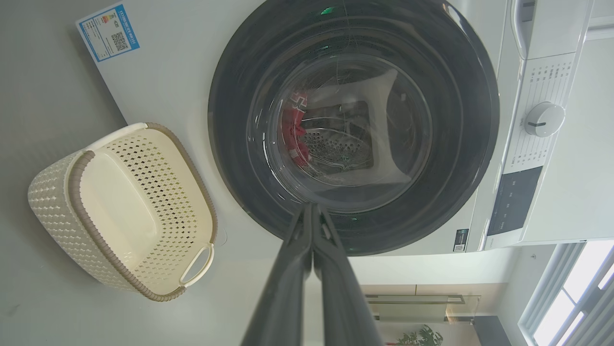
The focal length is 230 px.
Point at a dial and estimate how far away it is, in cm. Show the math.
Pixel: (544, 119)
Opposite edges: (527, 113), (561, 126)
Apparent size = √((561 − 527)² + (126 − 113)²) = 36 px
Physical size ≈ 5.1 cm
Distance = focal length × physical size ÷ apparent size = 230 × 5.1 ÷ 36 = 32.6 cm
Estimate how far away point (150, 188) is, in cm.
46.0
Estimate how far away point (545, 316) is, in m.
1.858
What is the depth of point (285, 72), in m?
0.366
